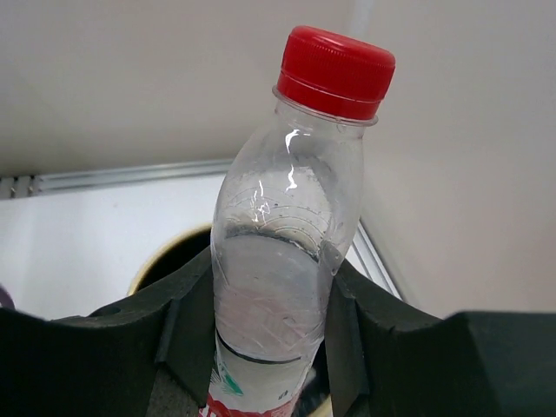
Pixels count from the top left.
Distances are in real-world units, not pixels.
Prompt: If I drew a straight line from the spot at (452,362) to the spot at (225,18), how long would it be? A rough figure will do.
Response: approximately 69 cm

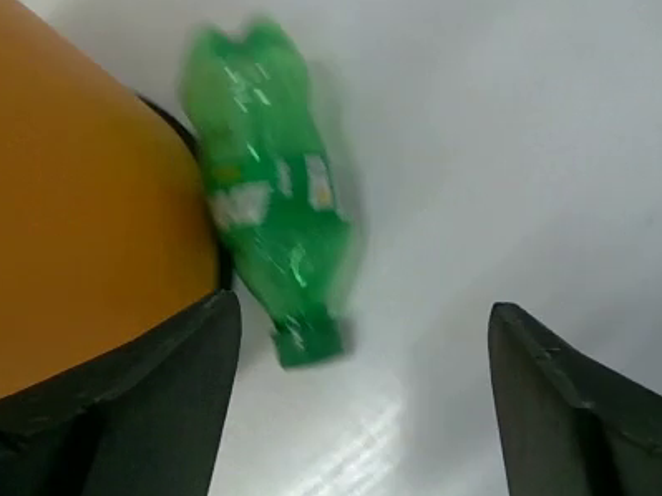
Prompt: If I drew a straight line from the spot at (326,143) to the spot at (652,231), how long would it be? A rough figure will do.
Response: approximately 17 cm

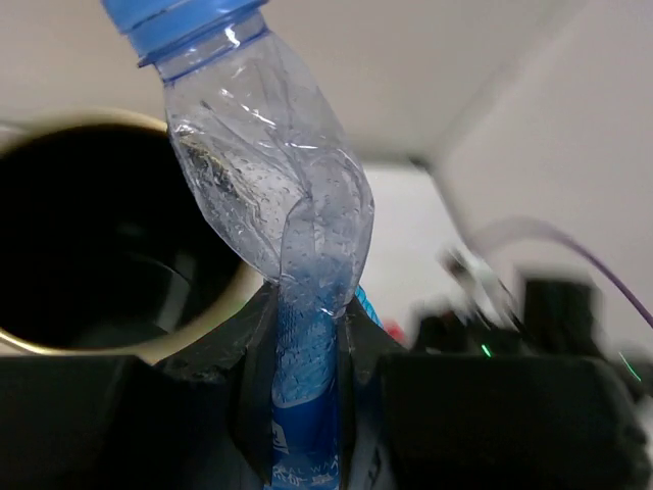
Prompt: If I drew a straight line from the spot at (234,333) to the spot at (567,105), how long would it be? A rough figure will do.
Response: approximately 80 cm

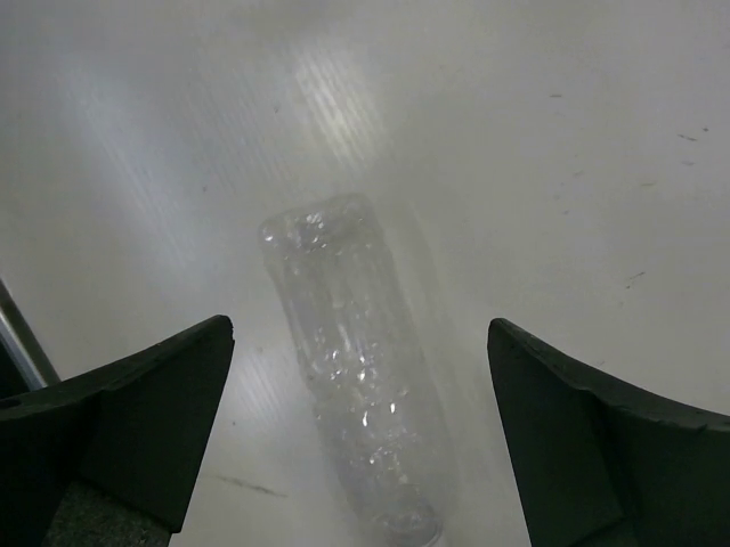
Prompt: If I drew a straight line from the spot at (453,333) to the spot at (123,509), how long would it be? A rough figure will do.
Response: approximately 21 cm

